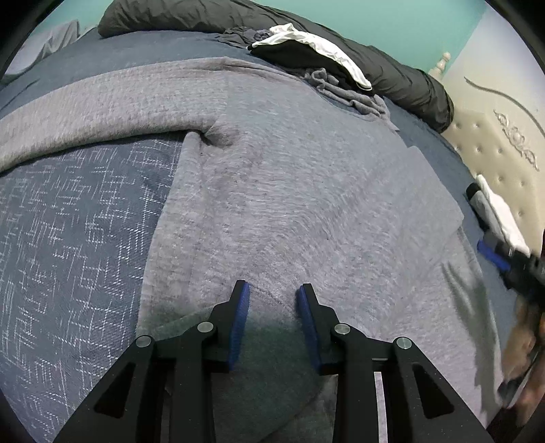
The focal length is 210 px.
Operator: Point 208,218: less than 0.27 meters from camera?
Robot: yes
Operator: Point 142,263 is how far from point 442,176, in meters? No need to be exact.
Robot: 0.68 meters
Operator: distance from camera to point 182,266, in meters? No need to be exact.
Robot: 0.10 meters
Operator: Between point 361,323 and point 442,176, which is nearer the lens?
Robot: point 361,323
Operator: What is the distance between the camera and point 170,187, in meters? No need to be exact.
Robot: 0.12 meters
Operator: What is the depth value of point 142,263, in meters? No need to be exact.
Robot: 0.10 meters
